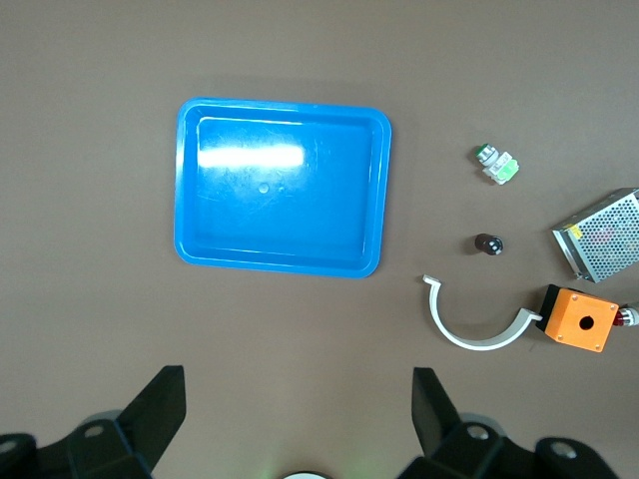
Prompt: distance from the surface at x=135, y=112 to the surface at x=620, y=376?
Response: 91.9 cm

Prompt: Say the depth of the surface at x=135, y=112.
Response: 62.8 cm

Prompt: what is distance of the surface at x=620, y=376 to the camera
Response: 64.6 cm

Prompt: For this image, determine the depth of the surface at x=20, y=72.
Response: 62.9 cm

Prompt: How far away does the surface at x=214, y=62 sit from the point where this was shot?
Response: 61.2 cm

